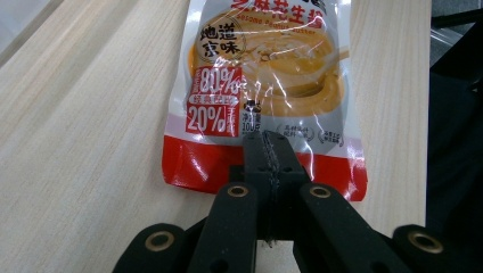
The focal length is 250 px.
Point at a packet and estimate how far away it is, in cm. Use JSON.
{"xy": [262, 81], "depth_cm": 11.1}
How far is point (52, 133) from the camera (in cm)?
10.2
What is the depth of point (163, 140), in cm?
11.0
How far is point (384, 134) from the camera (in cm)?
13.2
